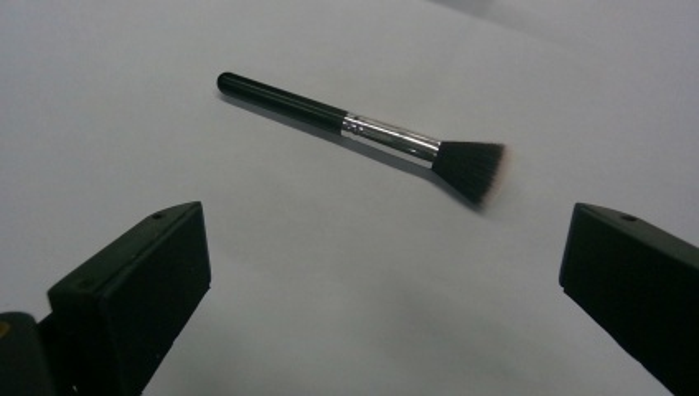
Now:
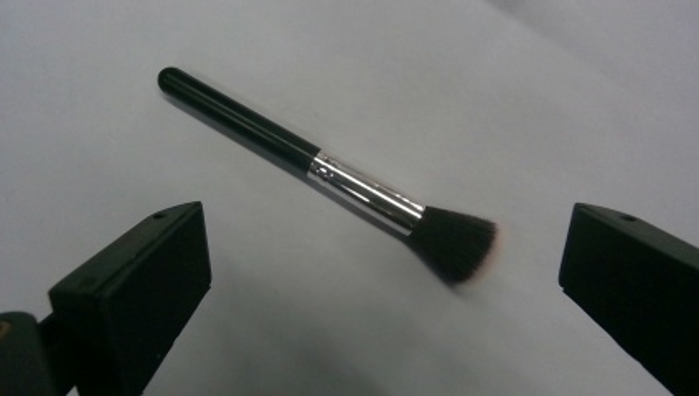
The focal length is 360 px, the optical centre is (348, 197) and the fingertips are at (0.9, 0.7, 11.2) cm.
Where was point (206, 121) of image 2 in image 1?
[255, 111]
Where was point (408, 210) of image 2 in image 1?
[428, 145]
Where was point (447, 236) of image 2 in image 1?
[463, 164]
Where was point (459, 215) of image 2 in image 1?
[471, 144]
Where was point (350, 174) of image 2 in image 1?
[376, 125]
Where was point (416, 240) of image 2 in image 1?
[436, 172]
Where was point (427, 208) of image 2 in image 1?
[443, 143]
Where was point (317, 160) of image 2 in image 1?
[347, 119]
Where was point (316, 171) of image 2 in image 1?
[348, 127]
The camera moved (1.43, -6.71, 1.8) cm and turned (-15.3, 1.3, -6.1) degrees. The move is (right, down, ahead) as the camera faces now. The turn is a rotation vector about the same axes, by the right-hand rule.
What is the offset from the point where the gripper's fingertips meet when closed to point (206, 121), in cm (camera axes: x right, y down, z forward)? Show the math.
Match in image 1: (255, 111)
Lens distortion: small
Corrected for the turn = (255, 111) rotated by (15.3, -1.3, 6.1) degrees = (251, -13)
Parallax in y = -13 - 121 = -134 px
Pixels from centre = -13 - 197 = -210 px
Depth = (focal length * move down - pixels from centre * move ahead) / parallax = (360 * (-6.71) - (-210) * 1.8) / (-134) = (-2415.6 - (-378)) / (-134) = -2037.6 / (-134) = 15.2 cm
Right of the camera = (x - centre x) * depth / focal length = (206 - 348) * 15.2 / 360 = -6.0 cm
Down from the camera = (y - centre y) * depth / focal length = (121 - 197) * 15.2 / 360 = -3.2 cm
Offset = (right, down, depth) - fingertips = (-6.0, -3.2, 15.2) - (0.9, 0.7, 11.2) = (-6.9, -3.9, 4.0) cm
Is that point where the fingertips would close? no
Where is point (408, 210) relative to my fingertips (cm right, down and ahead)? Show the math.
Match in image 1: (428, 145)
Lens distortion: small
Corrected for the turn = (428, 145) rotated by (15.3, -1.3, 6.1) degrees = (436, 50)
Parallax in y = 50 - 210 = -160 px
Pixels from centre = 50 - 197 = -147 px
Depth = (focal length * move down - pixels from centre * move ahead) / parallax = (360 * (-6.71) - (-147) * 1.8) / (-160) = (-2415.6 - (-264.6)) / (-160) = -2151 / (-160) = 13.4 cm
Right of the camera = (x - centre x) * depth / focal length = (408 - 348) * 13.4 / 360 = 2.2 cm
Down from the camera = (y - centre y) * depth / focal length = (210 - 197) * 13.4 / 360 = 0.5 cm
Offset = (right, down, depth) - fingertips = (2.2, 0.5, 13.4) - (0.9, 0.7, 11.2) = (1.3, -0.2, 2.2) cm
Is that point where the fingertips would close? no
